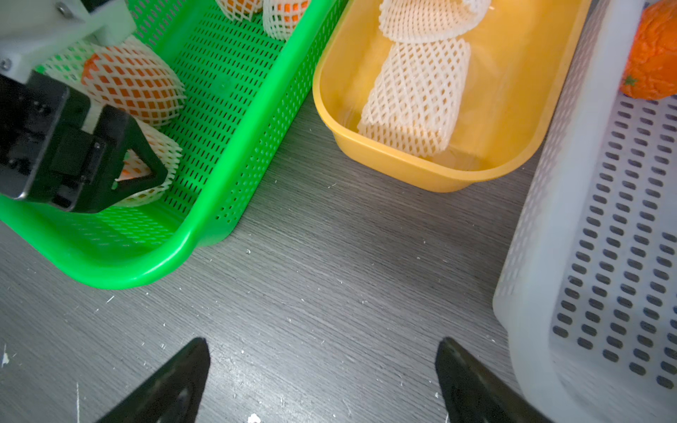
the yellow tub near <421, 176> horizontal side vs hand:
Right
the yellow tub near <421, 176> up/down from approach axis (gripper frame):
3.3 centimetres up
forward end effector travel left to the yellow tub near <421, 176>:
10.5 centimetres
